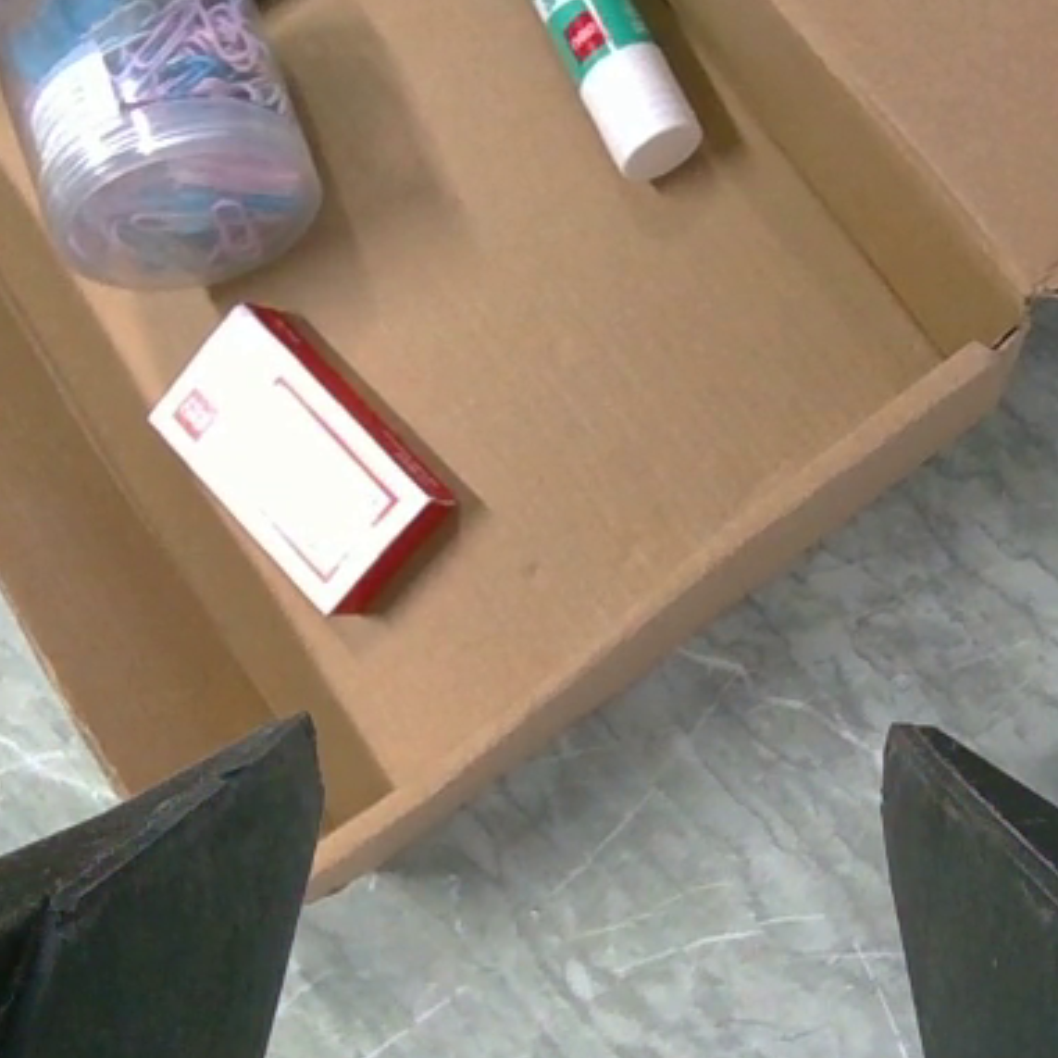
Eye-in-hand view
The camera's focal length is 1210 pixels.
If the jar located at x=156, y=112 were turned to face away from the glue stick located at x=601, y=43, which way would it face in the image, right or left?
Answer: left
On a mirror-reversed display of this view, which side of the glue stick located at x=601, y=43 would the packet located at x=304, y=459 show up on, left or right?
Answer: right
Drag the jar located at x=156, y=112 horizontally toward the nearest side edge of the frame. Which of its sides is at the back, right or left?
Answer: right
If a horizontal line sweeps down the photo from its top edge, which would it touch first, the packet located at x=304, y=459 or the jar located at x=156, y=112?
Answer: the jar
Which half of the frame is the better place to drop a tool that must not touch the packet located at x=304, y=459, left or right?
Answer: right
